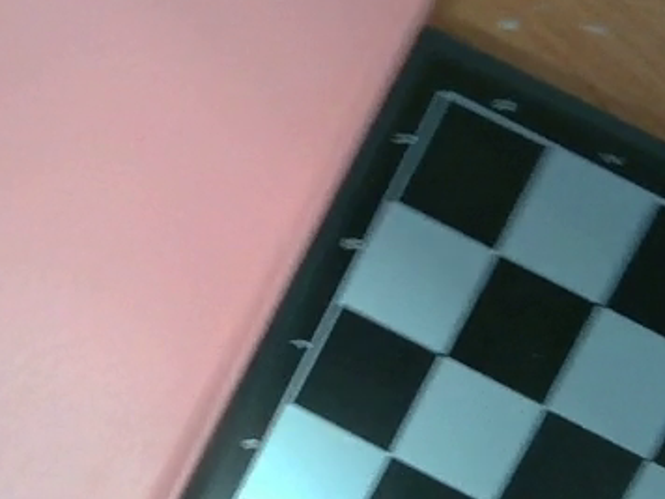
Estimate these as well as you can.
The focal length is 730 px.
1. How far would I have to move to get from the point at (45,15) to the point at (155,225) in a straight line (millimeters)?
71 mm
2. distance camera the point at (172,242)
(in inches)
8.6 in
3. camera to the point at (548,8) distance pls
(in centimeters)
21.6 cm
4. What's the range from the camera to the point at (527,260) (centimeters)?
20.0 cm
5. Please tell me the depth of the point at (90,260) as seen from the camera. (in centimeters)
22.1 cm
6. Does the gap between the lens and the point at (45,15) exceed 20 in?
Nope
